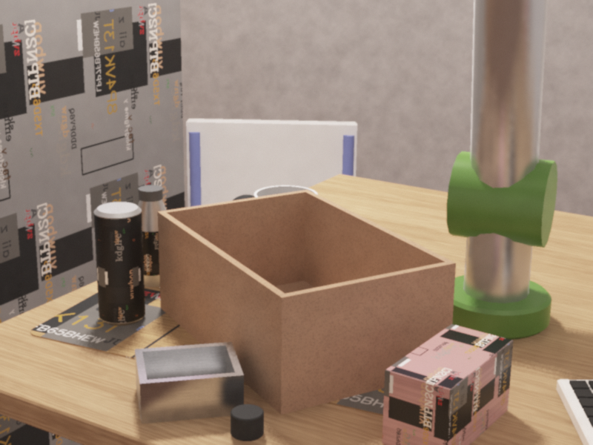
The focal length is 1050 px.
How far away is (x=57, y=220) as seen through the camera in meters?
1.771

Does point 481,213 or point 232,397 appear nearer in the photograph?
point 232,397

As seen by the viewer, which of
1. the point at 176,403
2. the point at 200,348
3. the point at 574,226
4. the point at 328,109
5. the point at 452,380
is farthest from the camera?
the point at 328,109

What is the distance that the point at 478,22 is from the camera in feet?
3.558

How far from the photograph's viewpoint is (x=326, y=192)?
5.696 ft

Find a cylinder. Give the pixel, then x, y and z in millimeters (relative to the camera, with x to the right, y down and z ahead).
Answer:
(247, 423), at (-45, 181, 953)

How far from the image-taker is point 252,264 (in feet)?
4.240

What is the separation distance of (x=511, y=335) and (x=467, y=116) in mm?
2947

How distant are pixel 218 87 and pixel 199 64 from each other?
0.360 ft

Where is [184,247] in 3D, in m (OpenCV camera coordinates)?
(-0.124, 0.027, 1.161)

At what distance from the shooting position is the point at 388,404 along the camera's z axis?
94.3 centimetres

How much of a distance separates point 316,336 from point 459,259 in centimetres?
48.2

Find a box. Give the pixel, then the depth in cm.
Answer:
(447, 389), 90.2 cm

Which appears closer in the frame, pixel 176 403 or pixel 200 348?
pixel 176 403

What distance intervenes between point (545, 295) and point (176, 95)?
985 mm

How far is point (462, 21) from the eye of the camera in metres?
3.931

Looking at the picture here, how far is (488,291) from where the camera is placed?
118.7cm

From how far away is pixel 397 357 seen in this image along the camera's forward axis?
1.059 meters

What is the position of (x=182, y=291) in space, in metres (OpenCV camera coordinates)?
(-0.128, 0.077, 1.184)
